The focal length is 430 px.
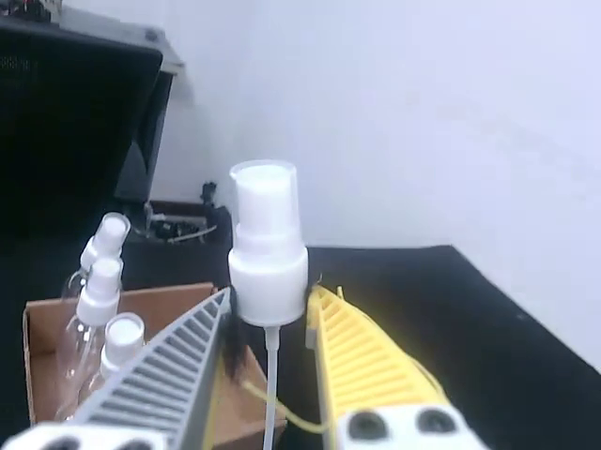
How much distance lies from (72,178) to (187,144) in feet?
3.943

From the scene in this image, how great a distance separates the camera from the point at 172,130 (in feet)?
5.784

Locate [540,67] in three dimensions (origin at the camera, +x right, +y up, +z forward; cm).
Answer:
(40.2, 24.5, 68.4)

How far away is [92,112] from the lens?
0.541 meters

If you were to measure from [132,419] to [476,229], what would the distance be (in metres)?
0.804

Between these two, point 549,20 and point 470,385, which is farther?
point 549,20

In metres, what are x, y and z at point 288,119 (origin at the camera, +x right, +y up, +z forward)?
(-0.003, 0.311, 1.320)

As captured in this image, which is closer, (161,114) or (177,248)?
(177,248)

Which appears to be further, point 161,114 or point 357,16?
point 161,114

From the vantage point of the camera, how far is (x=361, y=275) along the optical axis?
0.635m

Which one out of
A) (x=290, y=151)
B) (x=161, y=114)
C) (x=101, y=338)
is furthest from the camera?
(x=161, y=114)

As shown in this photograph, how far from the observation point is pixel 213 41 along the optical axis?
1585 millimetres

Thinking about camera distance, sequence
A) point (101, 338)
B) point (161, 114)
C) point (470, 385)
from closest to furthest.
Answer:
point (101, 338), point (470, 385), point (161, 114)

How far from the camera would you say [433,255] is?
78.3 centimetres

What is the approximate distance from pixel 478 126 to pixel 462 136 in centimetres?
3.5

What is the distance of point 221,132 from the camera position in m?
1.731

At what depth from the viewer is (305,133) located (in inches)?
49.15

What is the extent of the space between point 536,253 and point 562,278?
0.054m

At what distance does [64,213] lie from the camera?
2.131ft

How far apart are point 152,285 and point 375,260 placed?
0.366m

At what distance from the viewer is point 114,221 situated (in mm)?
282

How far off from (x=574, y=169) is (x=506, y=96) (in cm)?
17.1

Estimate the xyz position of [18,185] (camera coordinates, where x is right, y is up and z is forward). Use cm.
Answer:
(-36.8, 4.7, 58.0)
